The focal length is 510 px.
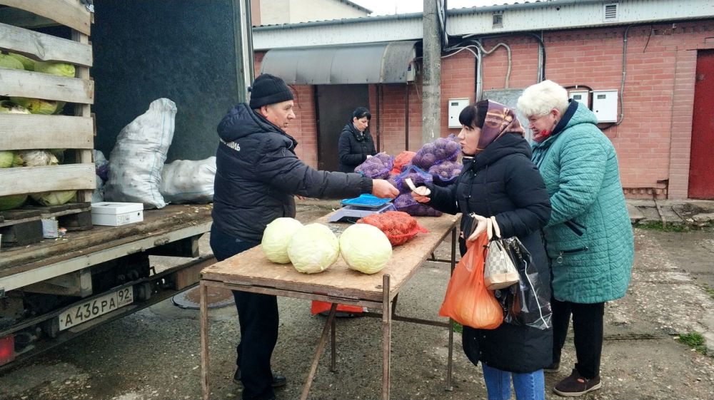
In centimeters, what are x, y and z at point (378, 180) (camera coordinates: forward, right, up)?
(290, 12, 11)

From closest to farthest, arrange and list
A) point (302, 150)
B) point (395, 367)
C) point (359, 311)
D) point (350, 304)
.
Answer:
point (350, 304)
point (395, 367)
point (359, 311)
point (302, 150)

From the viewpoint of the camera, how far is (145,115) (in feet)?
13.4

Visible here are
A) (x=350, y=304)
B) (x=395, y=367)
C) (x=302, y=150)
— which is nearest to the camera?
(x=350, y=304)

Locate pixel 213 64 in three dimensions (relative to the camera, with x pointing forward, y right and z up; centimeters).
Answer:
(444, -126, 119)

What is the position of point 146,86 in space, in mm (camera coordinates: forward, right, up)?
(4645, -1931, 1043)

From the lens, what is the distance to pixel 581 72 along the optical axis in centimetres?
864

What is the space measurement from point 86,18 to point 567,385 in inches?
145

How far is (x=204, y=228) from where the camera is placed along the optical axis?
3.68 m

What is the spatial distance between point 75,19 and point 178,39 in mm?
1601

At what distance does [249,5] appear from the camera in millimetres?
4223

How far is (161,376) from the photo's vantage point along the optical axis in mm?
3492

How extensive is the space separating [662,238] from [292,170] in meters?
6.47

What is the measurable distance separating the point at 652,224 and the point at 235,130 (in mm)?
7285

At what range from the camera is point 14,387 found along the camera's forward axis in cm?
338

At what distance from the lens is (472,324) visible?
2229 mm

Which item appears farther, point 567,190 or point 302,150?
point 302,150

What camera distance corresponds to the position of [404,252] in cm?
257

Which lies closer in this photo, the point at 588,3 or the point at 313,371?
the point at 313,371

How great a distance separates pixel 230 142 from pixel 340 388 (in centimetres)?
175

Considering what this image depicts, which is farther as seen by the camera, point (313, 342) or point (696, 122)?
point (696, 122)

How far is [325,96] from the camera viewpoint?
10.2 metres

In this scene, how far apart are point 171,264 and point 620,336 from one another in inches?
191
